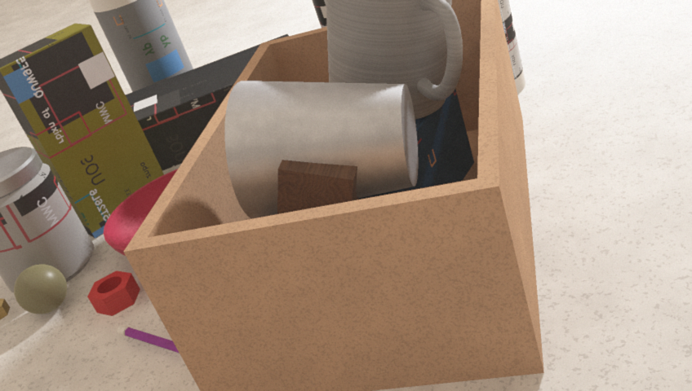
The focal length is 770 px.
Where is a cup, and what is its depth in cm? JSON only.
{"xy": [318, 136], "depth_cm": 43.7}
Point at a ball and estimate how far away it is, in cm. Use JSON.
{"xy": [40, 289], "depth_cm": 59.8}
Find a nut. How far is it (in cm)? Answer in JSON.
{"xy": [113, 293], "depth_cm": 58.1}
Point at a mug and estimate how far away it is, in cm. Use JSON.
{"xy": [397, 46], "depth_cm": 50.0}
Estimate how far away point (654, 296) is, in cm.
43.2
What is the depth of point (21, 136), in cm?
105.0
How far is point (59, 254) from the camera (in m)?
0.641
